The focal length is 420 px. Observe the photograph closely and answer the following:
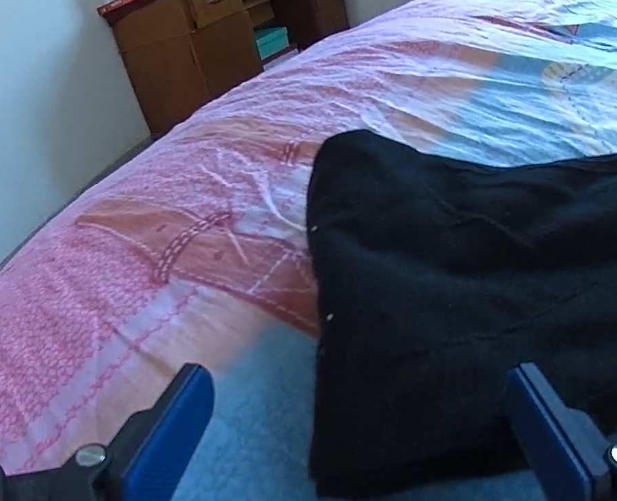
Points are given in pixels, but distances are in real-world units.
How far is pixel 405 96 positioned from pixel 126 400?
31.7 cm

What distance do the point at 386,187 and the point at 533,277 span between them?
0.073 m

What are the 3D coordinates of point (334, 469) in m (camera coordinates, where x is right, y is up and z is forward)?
(0.006, -0.063, 0.109)

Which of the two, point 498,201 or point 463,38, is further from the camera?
point 463,38

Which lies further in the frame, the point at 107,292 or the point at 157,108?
the point at 157,108

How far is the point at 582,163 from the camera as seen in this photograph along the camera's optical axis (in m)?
0.196

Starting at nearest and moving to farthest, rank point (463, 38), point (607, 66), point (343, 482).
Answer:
1. point (343, 482)
2. point (607, 66)
3. point (463, 38)

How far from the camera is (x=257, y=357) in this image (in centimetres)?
17.9

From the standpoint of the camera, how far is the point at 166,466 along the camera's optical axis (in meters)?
0.084

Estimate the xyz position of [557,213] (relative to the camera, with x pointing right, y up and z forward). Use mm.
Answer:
(115, 18, 170)

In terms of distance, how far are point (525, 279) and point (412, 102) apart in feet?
0.760

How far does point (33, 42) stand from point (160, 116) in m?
0.736

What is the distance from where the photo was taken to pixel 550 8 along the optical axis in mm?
630

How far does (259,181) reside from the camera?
28.0 cm

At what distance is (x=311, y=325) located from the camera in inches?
7.40

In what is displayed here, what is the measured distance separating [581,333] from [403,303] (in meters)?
0.068

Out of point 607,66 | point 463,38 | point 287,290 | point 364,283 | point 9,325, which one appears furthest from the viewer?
point 463,38

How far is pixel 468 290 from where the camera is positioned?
147mm

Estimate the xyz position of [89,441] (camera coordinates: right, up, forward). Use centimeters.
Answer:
(-10.2, -8.5, 15.7)

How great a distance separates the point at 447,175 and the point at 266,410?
0.133 metres

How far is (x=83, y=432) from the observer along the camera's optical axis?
0.528 feet

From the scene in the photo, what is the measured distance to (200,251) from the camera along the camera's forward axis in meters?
0.239

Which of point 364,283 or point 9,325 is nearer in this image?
point 364,283
